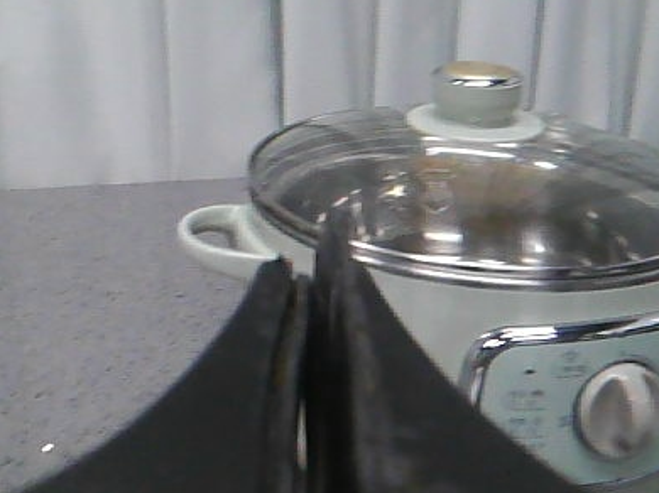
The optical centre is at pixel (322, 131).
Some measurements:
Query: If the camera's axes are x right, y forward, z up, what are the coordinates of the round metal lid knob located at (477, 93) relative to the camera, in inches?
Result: (3.0, 16.0, 0.7)
